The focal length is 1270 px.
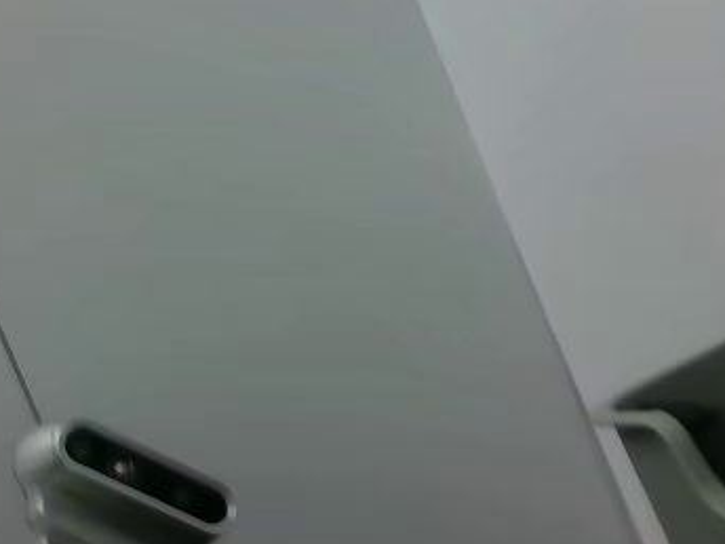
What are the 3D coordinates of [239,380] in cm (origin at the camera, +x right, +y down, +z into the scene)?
(-8.6, 7.6, 88.4)

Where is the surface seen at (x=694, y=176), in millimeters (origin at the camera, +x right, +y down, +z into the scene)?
(207, -60, 828)

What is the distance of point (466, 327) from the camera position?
948 millimetres

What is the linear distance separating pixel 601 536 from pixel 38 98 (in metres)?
0.517

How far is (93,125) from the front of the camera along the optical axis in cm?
87.2

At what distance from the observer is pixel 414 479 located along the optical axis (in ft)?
3.012

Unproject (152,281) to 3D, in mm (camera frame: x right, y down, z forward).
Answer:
(-145, 6, 873)

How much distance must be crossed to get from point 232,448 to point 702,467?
0.463 m

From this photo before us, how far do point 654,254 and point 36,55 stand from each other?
1.438 feet

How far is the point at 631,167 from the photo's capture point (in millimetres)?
866

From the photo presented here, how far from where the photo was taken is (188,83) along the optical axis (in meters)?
0.897

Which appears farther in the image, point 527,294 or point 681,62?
point 527,294

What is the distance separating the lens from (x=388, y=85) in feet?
3.113

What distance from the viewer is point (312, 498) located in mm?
890

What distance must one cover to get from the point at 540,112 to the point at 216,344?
28.0 centimetres

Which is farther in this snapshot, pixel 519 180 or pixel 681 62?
pixel 519 180

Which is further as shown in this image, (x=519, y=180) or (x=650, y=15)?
(x=519, y=180)

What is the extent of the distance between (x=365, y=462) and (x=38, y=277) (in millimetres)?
264

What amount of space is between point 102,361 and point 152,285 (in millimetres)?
63

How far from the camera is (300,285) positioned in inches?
35.72

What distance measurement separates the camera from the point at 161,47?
2.930 feet
